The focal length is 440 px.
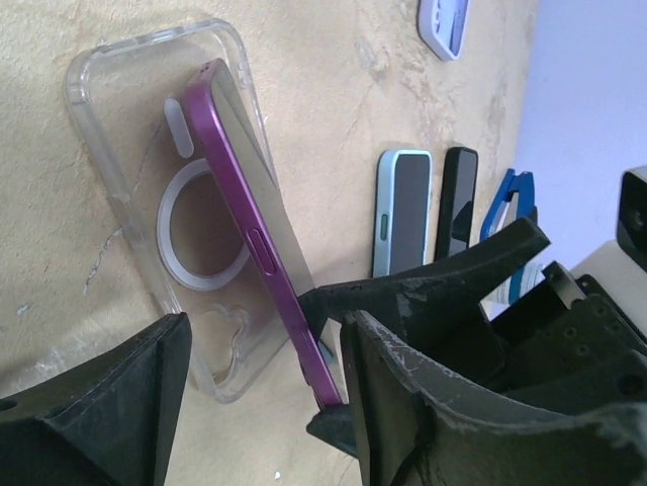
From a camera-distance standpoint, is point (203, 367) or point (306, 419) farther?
point (306, 419)

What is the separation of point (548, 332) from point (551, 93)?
0.604 meters

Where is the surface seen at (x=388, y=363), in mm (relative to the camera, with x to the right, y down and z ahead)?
(14, 26, 96)

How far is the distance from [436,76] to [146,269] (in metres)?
0.306

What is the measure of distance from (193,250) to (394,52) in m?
0.210

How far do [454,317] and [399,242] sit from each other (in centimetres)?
9.5

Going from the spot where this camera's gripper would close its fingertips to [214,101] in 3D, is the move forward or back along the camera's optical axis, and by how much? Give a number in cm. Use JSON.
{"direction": "back", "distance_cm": 2.9}

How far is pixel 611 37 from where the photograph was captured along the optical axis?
649 millimetres

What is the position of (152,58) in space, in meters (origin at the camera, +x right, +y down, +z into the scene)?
(-0.061, -0.065, 0.149)

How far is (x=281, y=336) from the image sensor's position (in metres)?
0.238

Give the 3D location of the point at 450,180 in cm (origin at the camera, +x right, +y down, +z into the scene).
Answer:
(11.8, -5.8, 41.8)

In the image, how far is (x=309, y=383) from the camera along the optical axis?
6.61 inches

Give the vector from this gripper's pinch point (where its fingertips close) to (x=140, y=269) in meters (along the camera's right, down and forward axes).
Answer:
(-0.049, -0.016, 0.010)

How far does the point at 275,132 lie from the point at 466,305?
0.134 metres

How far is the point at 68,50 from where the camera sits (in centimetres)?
12.5

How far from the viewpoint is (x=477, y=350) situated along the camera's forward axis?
225 millimetres

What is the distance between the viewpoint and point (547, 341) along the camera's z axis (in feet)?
0.653

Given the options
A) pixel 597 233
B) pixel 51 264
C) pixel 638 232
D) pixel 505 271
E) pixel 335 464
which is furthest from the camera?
pixel 597 233

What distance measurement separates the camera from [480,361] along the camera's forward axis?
0.721ft

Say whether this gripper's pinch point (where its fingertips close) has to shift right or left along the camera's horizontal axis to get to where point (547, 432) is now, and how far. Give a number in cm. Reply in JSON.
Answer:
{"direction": "right", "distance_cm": 4.1}

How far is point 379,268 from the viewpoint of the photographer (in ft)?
1.034

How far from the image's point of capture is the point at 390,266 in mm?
315

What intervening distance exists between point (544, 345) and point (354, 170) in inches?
5.70

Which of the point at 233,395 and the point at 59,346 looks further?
the point at 233,395

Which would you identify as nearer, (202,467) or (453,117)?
(202,467)

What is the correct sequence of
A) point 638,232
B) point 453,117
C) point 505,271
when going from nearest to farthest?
point 638,232
point 505,271
point 453,117

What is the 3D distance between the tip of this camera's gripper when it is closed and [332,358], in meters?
0.045
